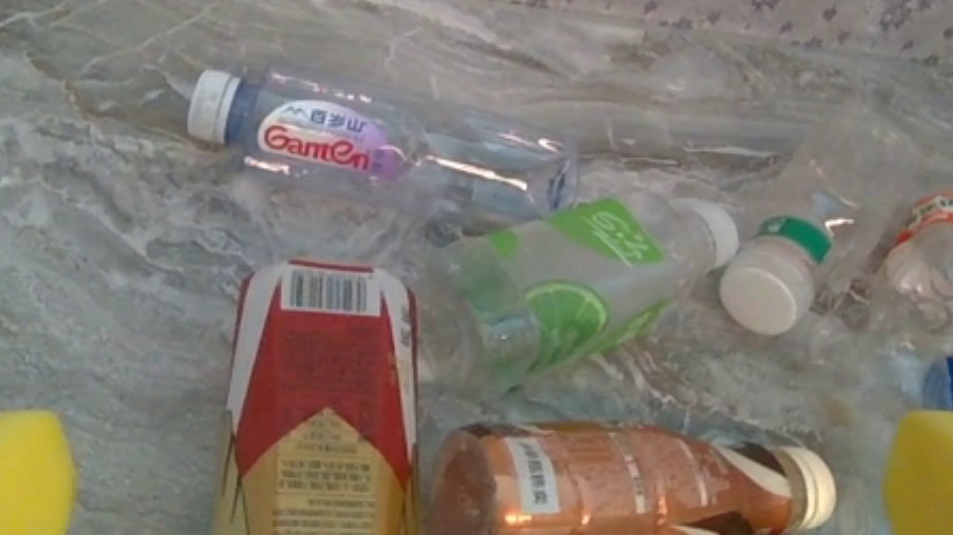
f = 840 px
Compared with the red-and-gold labelled bottle at x=310, y=465, does the white cap at x=212, y=107 need the focus ring turned more toward infinity?
A: yes
B: no
A: yes
To have a horizontal scan of the image reach the green-labelled bottle at x=559, y=286 only after the red-and-gold labelled bottle at x=310, y=465, should it begin at the right or left edge?
A: right
B: left
B: left
To drag the white cap at x=212, y=107 toward the middle of the image, which side of it do you hold, left or right?
A: right
B: left
A: right
If the image is revealed gradually from the bottom up, which of the red-and-gold labelled bottle at x=310, y=465 or the white cap at x=212, y=107 appears last?
A: the red-and-gold labelled bottle
B: the white cap
B: the white cap
Which piece, right or left, would the white cap at x=212, y=107 land in if the picture were sliced top to bottom at a point between the green-labelled bottle at x=559, y=286 and the white cap at x=212, y=107?
A: left
B: right
A: left
If the camera photo were rotated 180 degrees, which side of the red-and-gold labelled bottle at x=310, y=465 would the brown bottle at x=627, y=497 appear on: left or right?
A: left
B: right
A: left
